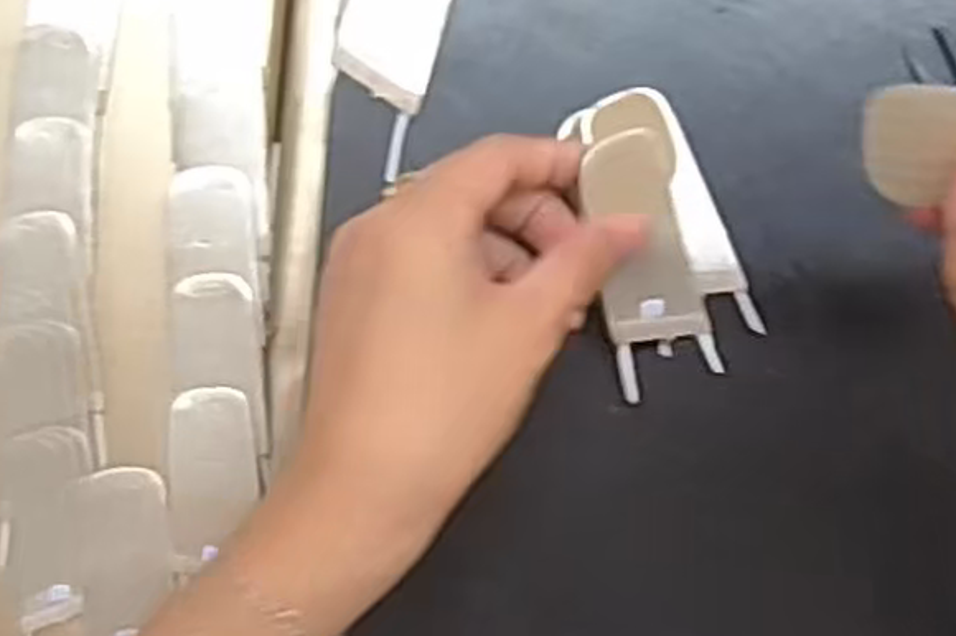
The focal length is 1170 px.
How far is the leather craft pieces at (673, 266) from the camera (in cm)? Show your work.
Edges: (613, 93), (718, 374)
Physical size ≈ 9.4 cm
Size in pixels = √((718 - 613)² + (374 - 93)²) = 300 px
Distance from the camera = focal length × physical size / size in pixels = 1170 × 9.4 / 300 = 36.7 cm
